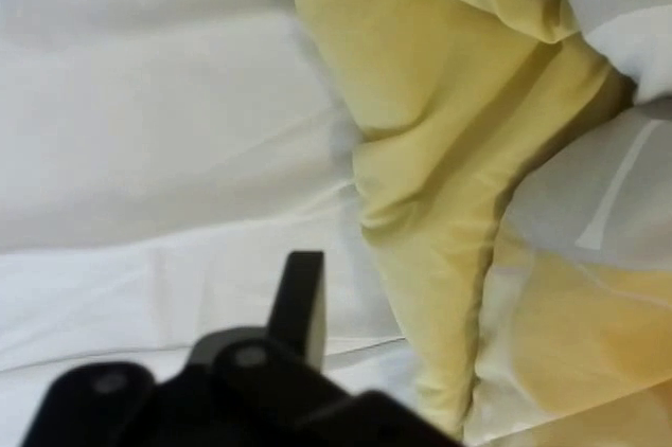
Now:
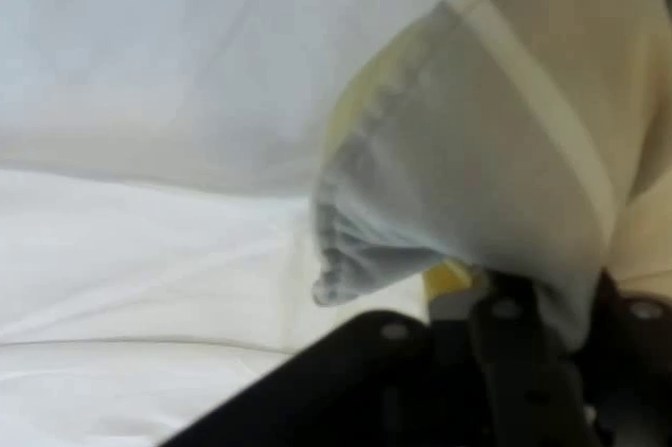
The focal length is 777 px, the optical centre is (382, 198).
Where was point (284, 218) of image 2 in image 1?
[144, 254]
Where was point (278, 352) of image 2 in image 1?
[161, 350]
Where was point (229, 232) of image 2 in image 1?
[103, 271]
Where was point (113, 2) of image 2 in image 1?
out of view
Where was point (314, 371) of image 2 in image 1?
on the gripper
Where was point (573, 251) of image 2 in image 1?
moved
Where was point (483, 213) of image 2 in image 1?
moved
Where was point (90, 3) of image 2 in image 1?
out of view
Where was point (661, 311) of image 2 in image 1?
on the gripper
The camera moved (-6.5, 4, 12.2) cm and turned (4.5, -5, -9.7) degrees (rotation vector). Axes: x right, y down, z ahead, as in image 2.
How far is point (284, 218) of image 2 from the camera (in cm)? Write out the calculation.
In image 1: (144, 254)
Lens distortion: small
Corrected for the turn = (144, 254) rotated by (-4.5, 5, 9.7) degrees = (204, 279)
Shift in x = 204 - 284 = -80 px
Pixels from centre = 204 - 382 = -178 px
Depth = (focal length * move right - pixels from centre * move ahead) / shift = (777 * (-6.5) - (-178) * 12.2) / (-80) = (-5050.5 - (-2171.6)) / (-80) = -2878.9 / (-80) = 36.0 cm
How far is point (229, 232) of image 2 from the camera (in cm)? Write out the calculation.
In image 1: (103, 271)
Lens distortion: small
Corrected for the turn = (103, 271) rotated by (-4.5, 5, 9.7) degrees = (162, 288)
Shift in x = 162 - 229 = -67 px
Pixels from centre = 162 - 382 = -220 px
Depth = (focal length * move right - pixels from centre * move ahead) / shift = (777 * (-6.5) - (-220) * 12.2) / (-67) = (-5050.5 - (-2684)) / (-67) = -2366.5 / (-67) = 35.3 cm
